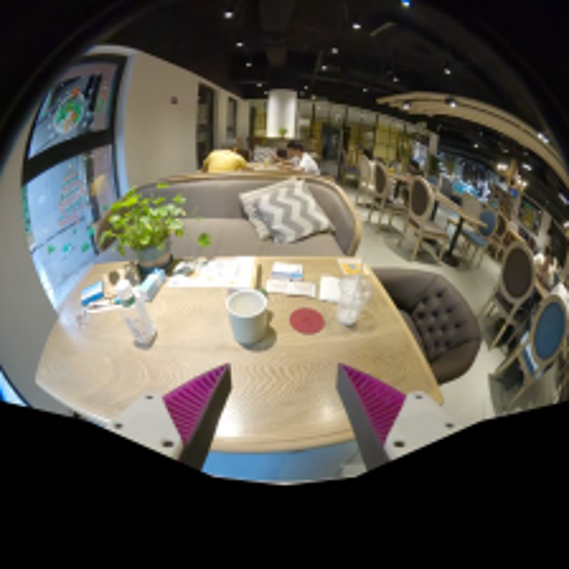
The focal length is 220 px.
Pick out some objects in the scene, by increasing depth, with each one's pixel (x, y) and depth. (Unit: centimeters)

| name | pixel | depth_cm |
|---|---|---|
| clear plastic bottle | [138, 321] | 41.8 |
| white mug | [245, 308] | 50.7 |
| clear drinking glass | [354, 290] | 50.8 |
| green potted plant | [140, 224] | 55.0 |
| red round coaster | [306, 321] | 56.0 |
| gray tufted armchair | [448, 331] | 71.3 |
| gray zigzag pillow | [293, 214] | 134.1 |
| gray zigzag pillow | [247, 199] | 144.2 |
| gray sofa | [214, 196] | 148.2 |
| wooden dining chair | [422, 199] | 194.5 |
| wooden dining chair | [382, 201] | 266.5 |
| wooden dining chair | [364, 184] | 350.5 |

